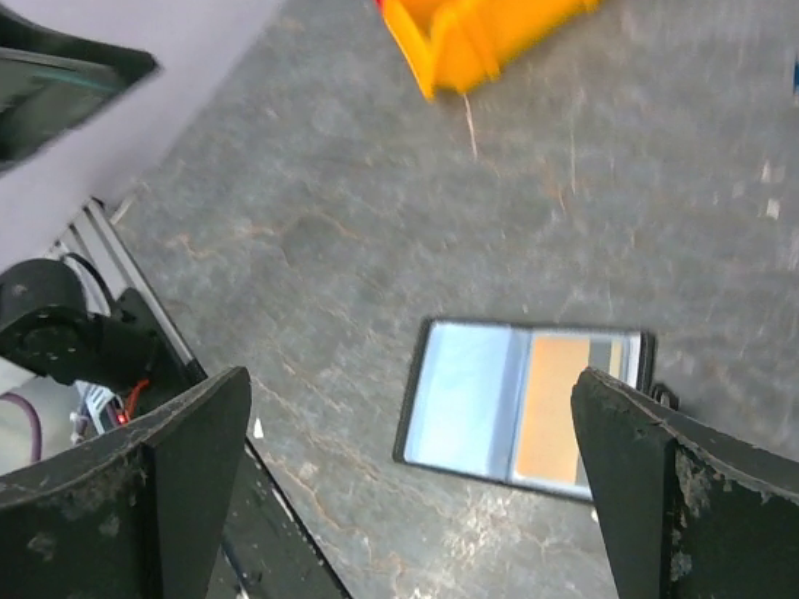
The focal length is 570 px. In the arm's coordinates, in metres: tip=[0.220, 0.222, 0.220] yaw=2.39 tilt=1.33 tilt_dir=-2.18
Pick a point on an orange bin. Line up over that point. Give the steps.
Orange bin: at (463, 18)
Going straight down, the gripper lands at: (597, 475)
Gap right in the image ≈ -0.037 m
Gap up in the image ≈ 0.314 m
Image right, in the arm's axes = (cos(yaw), sin(yaw)) = (cos(2.39), sin(2.39)) = (-0.731, 0.683)
Image up, in the arm's axes = (-sin(yaw), cos(yaw)) = (-0.683, -0.731)
Move = gap right × image right + gap up × image up = -0.037 × (-0.731, 0.683) + 0.314 × (-0.683, -0.731) = (-0.187, -0.255) m
New position = tip + move = (0.220, 0.222) + (-0.187, -0.255) = (0.033, -0.033) m
Length of the move = √((-0.187)² + (-0.255)²) = 0.316 m
Lined up to begin with (within 0.02 m)? 0.316 ≥ 0.02, so no
